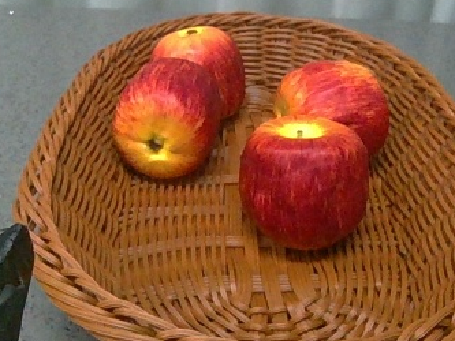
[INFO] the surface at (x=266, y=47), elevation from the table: 4.6 centimeters
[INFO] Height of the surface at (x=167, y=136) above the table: 5.2 centimeters
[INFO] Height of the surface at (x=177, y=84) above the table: 7.8 centimeters
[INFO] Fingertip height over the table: 15.3 centimeters
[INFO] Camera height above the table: 22.2 centimeters
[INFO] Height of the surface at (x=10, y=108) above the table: 0.0 centimeters
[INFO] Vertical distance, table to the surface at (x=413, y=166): 3.4 centimeters
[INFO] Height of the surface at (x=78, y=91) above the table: 6.6 centimeters
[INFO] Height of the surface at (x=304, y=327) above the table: 1.7 centimeters
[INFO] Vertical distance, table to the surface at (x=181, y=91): 7.5 centimeters
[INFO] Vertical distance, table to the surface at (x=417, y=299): 1.8 centimeters
